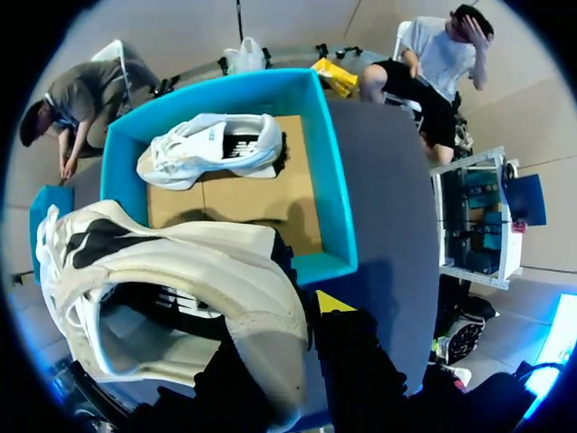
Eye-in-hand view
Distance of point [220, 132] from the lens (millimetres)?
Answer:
243 mm
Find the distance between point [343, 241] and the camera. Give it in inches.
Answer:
9.4 in
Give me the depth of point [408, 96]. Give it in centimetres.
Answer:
71.6 cm
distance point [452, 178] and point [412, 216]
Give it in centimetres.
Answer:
103.3 cm
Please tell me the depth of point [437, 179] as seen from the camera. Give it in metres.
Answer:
1.069 m
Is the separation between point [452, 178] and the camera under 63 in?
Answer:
Yes
